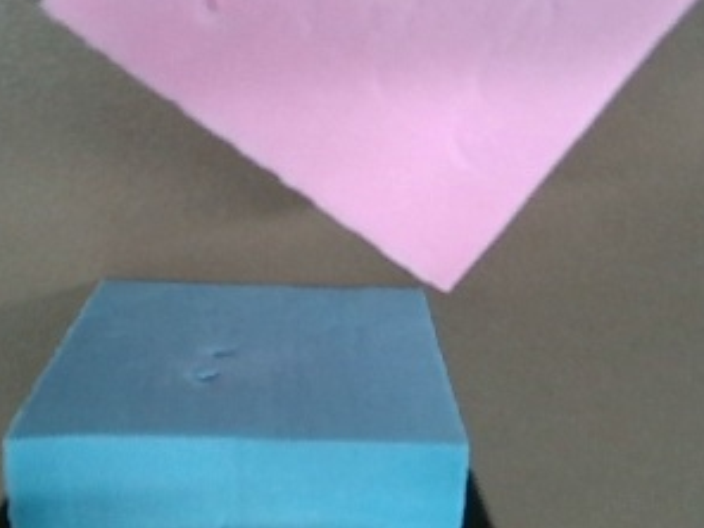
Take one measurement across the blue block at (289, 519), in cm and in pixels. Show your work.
Actual size ≈ 6.0 cm
Opposite edges: (13, 519), (460, 519)
Apparent size = 460 − 13 = 447 px
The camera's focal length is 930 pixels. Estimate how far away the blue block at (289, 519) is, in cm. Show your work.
Distance = focal length × actual size / apparent size = 930 × 6.0 / 447 = 12.5 cm
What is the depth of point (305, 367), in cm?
14.2
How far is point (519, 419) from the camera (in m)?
0.182
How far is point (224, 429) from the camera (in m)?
0.123
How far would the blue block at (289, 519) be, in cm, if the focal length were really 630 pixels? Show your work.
Distance = focal length × actual size / apparent size = 630 × 6.0 / 447 = 8.5 cm
